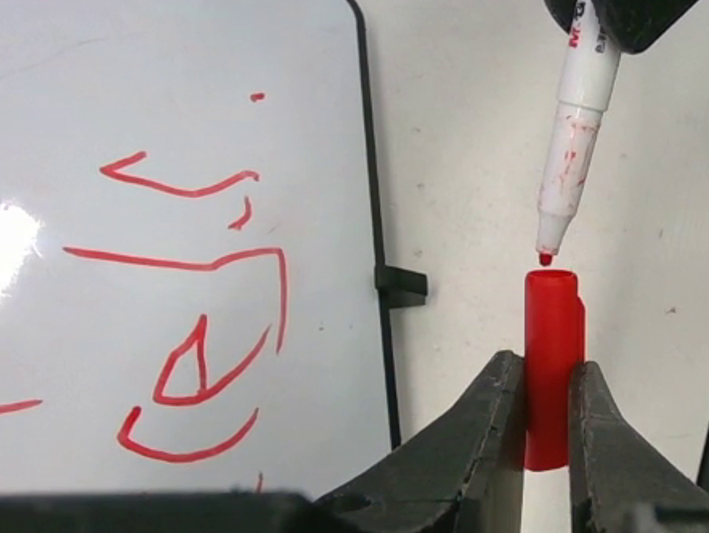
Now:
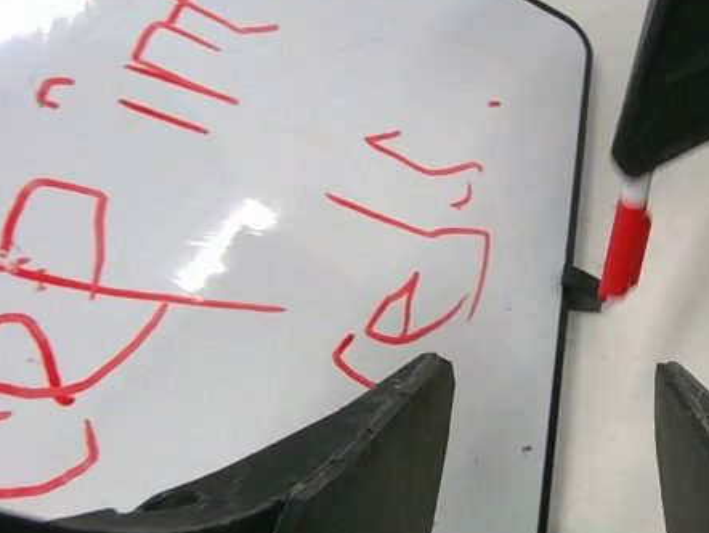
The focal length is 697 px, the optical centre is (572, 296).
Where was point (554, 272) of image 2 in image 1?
[365, 276]
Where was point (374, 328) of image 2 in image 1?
[164, 392]
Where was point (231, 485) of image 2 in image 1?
on the gripper
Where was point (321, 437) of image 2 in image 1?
on the gripper
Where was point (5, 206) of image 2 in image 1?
out of view
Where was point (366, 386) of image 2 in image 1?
[169, 460]
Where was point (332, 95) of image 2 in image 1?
[43, 123]
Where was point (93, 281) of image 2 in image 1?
out of view
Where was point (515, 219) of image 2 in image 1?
[309, 226]
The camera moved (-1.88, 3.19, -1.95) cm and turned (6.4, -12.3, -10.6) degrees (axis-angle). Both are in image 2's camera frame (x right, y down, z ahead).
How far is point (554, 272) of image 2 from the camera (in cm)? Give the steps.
Same point in image 1: (365, 276)
Lens distortion: small
With the camera's turn undone = (365, 276) rotated by (-6.4, 12.3, 10.6) degrees = (519, 330)
Parallax in y = 330 − 272 = 58 px
Pixels from centre = 330 − 296 = 34 px
Depth = (focal length × move down − pixels from centre × move ahead) ÷ parallax = (697 × 3.19 − 34 × (-1.95)) ÷ 58 = (2223.43 − (-66.3)) ÷ 58 = 2289.73 ÷ 58 = 39.5 cm
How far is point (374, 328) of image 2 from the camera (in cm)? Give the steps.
Same point in image 1: (164, 392)
Lens distortion: small
With the camera's turn undone = (164, 392) rotated by (-6.4, 12.3, 10.6) degrees = (324, 401)
Parallax in y = 401 − 328 = 73 px
Pixels from centre = 401 − 296 = 105 px
Depth = (focal length × move down − pixels from centre × move ahead) ÷ parallax = (697 × 3.19 − 105 × (-1.95)) ÷ 73 = (2223.43 − (-204.75)) ÷ 73 = 2428.18 ÷ 73 = 33.3 cm
